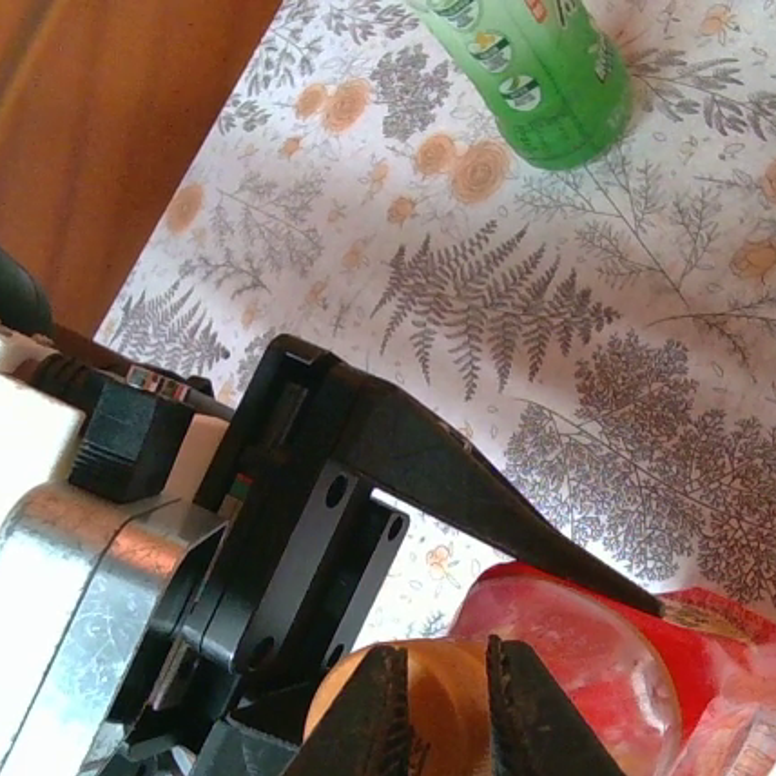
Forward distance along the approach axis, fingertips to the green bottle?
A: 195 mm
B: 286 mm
B
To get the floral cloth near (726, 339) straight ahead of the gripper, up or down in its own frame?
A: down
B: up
A
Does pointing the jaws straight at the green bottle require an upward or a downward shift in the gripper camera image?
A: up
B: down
A
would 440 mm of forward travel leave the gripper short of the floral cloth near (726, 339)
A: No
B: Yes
A
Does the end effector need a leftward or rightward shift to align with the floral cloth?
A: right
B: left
A
